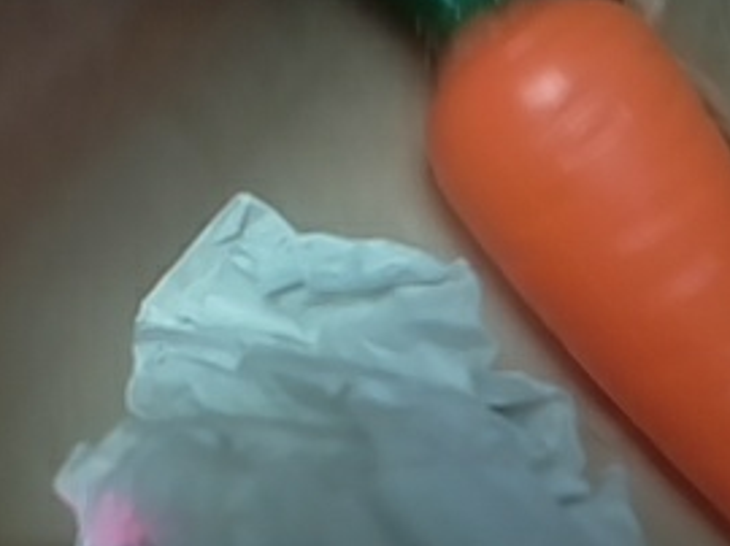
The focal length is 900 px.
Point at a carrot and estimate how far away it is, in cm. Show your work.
Location: (585, 166)
Opposite edges: (514, 285), (717, 133)
Size in pixels = √((717 − 514)² + (285 − 133)²) = 254 px
Actual size ≈ 2.7 cm
Distance from the camera = focal length × actual size ÷ size in pixels = 900 × 2.7 ÷ 254 = 9.6 cm
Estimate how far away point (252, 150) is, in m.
0.117
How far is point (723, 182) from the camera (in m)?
0.095
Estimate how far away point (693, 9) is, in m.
0.115
